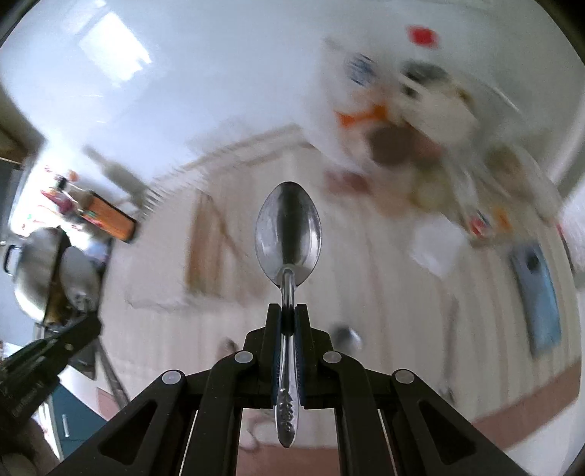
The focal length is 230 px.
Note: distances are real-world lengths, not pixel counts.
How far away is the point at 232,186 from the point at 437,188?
13.50 inches

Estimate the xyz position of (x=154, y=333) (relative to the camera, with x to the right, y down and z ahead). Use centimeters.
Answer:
(-24.1, 16.2, 33.3)

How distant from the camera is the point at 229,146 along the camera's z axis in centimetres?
40.5

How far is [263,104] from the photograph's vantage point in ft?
1.094

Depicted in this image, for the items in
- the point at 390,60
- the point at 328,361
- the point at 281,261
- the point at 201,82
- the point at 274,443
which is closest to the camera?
the point at 328,361

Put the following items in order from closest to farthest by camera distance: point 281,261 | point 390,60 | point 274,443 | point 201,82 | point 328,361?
point 328,361, point 281,261, point 274,443, point 390,60, point 201,82

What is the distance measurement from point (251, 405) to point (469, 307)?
0.279 meters

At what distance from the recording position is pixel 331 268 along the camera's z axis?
0.973 feet

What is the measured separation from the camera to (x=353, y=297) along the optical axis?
0.889ft

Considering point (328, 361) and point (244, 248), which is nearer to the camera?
point (328, 361)

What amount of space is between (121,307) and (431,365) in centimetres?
55.1

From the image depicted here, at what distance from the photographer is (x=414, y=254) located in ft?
0.877

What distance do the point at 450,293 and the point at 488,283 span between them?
0.200 feet

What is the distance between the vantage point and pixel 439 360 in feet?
0.668

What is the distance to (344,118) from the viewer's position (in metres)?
0.266

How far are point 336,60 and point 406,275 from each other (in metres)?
0.283

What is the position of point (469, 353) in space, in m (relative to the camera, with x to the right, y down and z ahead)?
(0.209, 0.131, 0.193)

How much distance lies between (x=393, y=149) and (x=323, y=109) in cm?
10.2

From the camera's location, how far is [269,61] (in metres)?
0.263

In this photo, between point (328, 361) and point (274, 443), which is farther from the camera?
point (274, 443)

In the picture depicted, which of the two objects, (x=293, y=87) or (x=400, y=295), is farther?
(x=293, y=87)

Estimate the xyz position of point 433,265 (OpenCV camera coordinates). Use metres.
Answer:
(0.173, 0.032, 0.251)

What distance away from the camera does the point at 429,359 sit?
0.209 metres
